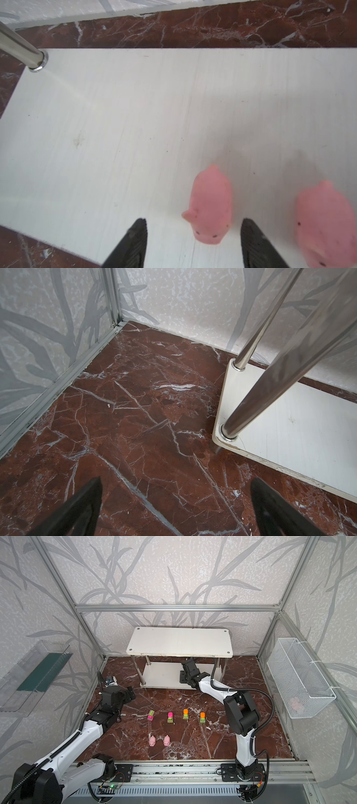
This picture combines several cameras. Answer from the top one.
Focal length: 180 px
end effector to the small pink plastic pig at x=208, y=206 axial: 0.9 inches
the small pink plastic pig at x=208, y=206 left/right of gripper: Right
